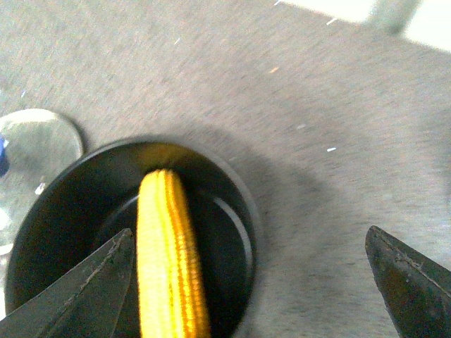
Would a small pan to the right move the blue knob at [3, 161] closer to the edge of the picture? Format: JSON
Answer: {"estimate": "yes"}
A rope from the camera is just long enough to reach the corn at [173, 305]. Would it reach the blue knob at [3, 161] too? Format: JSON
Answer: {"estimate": "no"}
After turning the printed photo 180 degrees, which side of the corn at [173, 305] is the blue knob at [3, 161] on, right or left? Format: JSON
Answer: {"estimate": "right"}
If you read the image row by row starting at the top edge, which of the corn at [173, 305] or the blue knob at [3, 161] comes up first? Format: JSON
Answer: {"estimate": "the blue knob"}
